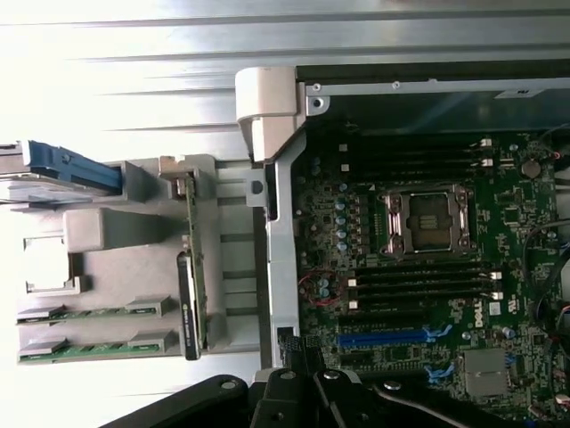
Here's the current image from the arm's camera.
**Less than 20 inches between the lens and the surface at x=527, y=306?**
Yes

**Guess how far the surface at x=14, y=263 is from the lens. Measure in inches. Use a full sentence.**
Along the camera's viewing axis, the surface at x=14, y=263 is 14.4 inches out.

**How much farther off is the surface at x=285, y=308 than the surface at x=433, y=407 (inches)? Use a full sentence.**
Relative to the camera, the surface at x=285, y=308 is deeper than the surface at x=433, y=407 by 4.8 inches.

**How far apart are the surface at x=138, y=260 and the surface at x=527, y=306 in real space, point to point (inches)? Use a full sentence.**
The surface at x=138, y=260 and the surface at x=527, y=306 are 16.2 inches apart.

